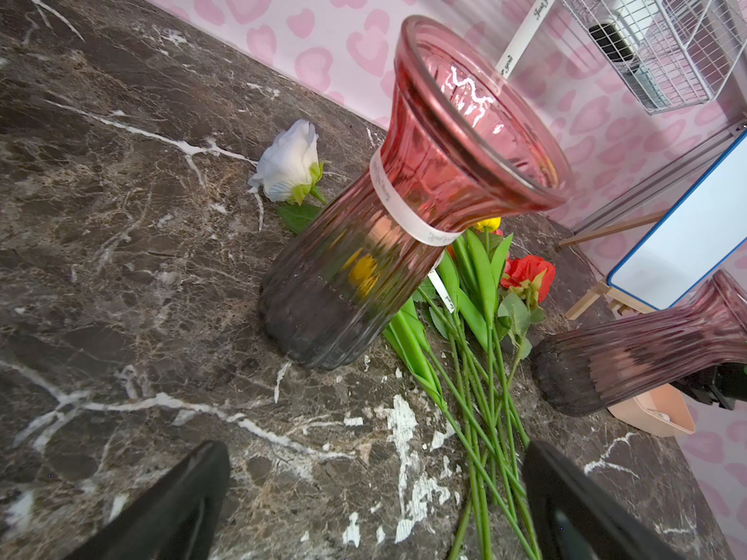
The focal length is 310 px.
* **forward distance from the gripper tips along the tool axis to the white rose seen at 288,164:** 23 cm
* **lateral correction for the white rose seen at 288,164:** left: 8 cm
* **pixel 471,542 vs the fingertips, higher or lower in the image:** lower
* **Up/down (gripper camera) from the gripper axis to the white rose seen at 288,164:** up
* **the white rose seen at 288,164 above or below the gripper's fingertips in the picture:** above
